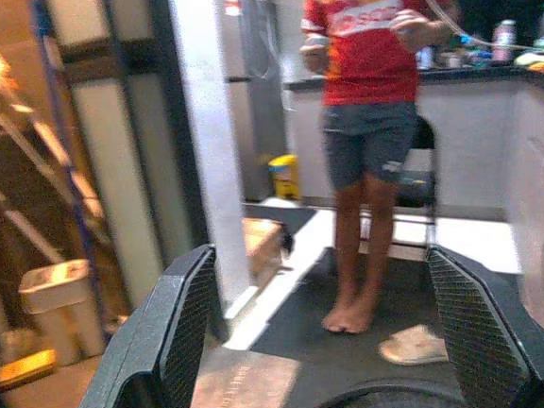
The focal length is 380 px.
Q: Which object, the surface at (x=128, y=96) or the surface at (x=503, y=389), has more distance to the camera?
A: surface at (x=128, y=96)
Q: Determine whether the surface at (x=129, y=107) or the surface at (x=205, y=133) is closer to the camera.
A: surface at (x=129, y=107)
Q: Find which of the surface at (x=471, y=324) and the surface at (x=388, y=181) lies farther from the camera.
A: surface at (x=388, y=181)
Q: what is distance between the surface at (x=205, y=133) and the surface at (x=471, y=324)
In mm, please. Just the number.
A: 1119
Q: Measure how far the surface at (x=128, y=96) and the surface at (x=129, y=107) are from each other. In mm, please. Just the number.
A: 24
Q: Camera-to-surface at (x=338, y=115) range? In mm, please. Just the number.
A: 1252
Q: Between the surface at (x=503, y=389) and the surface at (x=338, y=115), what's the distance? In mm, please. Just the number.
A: 1236
